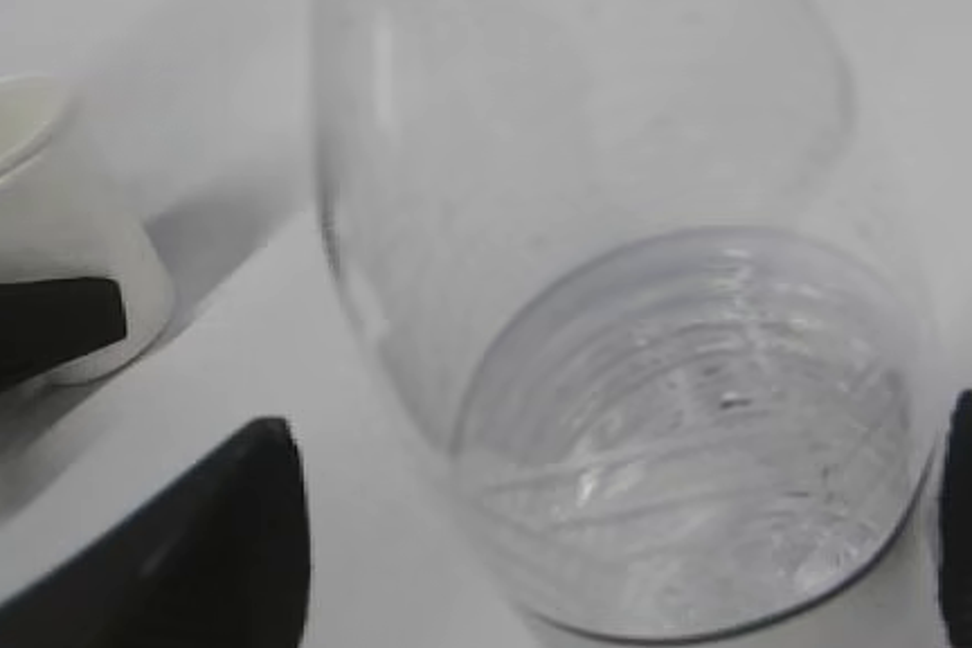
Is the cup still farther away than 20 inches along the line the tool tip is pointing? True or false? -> False
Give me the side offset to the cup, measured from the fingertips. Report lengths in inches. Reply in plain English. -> It comes to 7.3 inches to the left.
